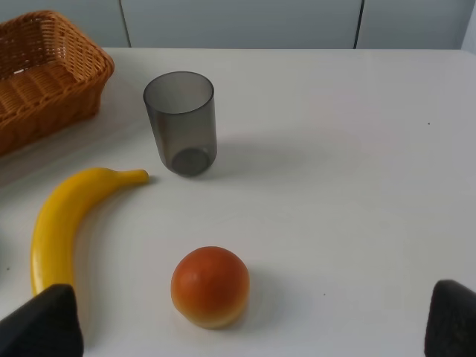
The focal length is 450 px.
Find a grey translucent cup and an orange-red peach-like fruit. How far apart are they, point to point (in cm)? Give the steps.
Grey translucent cup: pixel (180, 123), depth ≈ 43.7 cm
Orange-red peach-like fruit: pixel (210, 286), depth ≈ 34.6 cm
Gap across the image ≈ 14.2 cm
Depth gap = 43.7 - 34.6 = 9.1 cm
Straight-line distance = sqrt(gap across the image^2 + depth gap^2) = sqrt(14.2^2 + 9.1^2) = 16.9 cm
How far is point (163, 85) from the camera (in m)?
0.474
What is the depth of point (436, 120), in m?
0.549
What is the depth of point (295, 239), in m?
0.439
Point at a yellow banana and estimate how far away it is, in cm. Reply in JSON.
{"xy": [62, 216], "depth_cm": 41.0}
